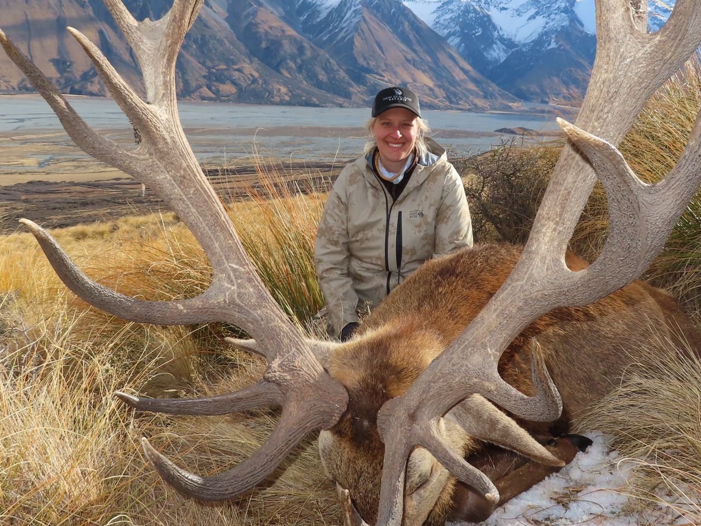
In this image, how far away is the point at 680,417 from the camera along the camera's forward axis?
289 centimetres

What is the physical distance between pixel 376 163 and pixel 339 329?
1236mm

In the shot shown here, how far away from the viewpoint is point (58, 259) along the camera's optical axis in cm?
228

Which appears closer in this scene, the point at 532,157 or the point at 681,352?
the point at 681,352

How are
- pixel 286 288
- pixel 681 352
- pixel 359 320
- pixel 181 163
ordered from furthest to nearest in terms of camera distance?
pixel 286 288 > pixel 359 320 > pixel 681 352 > pixel 181 163

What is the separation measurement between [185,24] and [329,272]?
2.37 meters

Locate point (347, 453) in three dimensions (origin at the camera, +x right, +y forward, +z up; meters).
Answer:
(-0.01, 2.48, -0.73)

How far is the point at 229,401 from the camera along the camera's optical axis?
265cm

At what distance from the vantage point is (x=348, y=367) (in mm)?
2669

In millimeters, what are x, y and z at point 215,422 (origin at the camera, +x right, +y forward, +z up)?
(-820, 3925, -960)

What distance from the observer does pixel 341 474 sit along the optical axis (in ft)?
8.14

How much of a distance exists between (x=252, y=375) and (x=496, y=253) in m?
1.82

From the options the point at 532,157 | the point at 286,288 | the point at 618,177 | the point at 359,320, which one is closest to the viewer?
the point at 618,177

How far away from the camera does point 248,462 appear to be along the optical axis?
99.1 inches

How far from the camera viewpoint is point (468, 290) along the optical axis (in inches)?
121

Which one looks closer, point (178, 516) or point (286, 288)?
point (178, 516)

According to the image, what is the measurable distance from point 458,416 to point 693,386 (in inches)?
48.9

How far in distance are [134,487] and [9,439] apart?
66 cm

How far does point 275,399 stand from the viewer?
2639mm

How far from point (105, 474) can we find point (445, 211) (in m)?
2.70

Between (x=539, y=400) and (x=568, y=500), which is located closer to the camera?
(x=539, y=400)

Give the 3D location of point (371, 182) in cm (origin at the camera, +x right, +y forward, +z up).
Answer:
(15, 449, 60)

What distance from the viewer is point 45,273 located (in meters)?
6.87
